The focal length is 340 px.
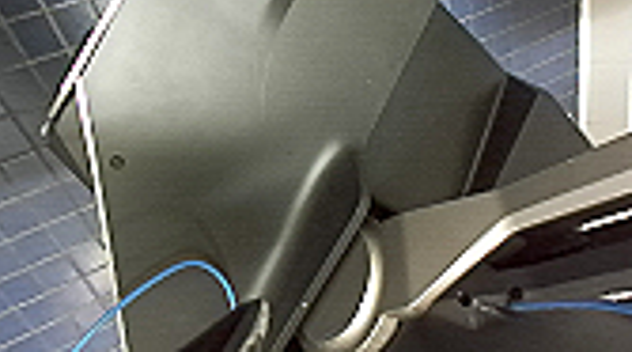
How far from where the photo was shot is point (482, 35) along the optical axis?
2.312 feet

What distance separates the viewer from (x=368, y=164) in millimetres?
373

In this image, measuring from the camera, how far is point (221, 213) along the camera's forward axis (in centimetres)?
27.6

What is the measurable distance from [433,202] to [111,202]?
0.339 meters

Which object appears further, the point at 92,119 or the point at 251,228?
the point at 251,228

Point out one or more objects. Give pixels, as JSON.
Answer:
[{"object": "blue cable", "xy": [153, 278]}]

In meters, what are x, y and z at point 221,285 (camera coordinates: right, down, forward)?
(-0.081, 0.094, 0.285)

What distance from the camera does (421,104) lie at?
39.3 cm

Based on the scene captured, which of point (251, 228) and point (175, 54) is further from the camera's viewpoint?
point (251, 228)

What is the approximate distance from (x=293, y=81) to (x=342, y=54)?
0.053m

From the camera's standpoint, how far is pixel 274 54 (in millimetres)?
276

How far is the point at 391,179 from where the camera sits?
1.270 feet

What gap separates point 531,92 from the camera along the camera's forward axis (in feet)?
1.391

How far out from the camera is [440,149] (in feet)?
1.347

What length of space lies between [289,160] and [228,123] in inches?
2.40

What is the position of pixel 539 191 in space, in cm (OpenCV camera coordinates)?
(14.0, 1.0, 21.3)

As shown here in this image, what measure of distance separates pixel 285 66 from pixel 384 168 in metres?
0.164

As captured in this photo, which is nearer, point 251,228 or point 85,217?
point 251,228
